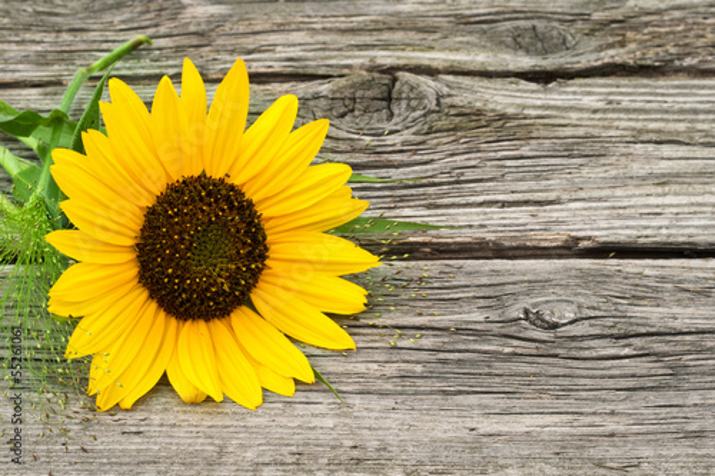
Q: Set the gripper width for the sunflower: how wide is it? Report lengths in cm. Format: JSON
A: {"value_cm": 13}
Q: Any idea how wide the sunflower center is? Report lengths in cm. Format: JSON
A: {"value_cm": 6}
Q: Estimate how far from the lens the green stem seen at 100,67 is. Report lengths in cm. Format: JSON
A: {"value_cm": 53}
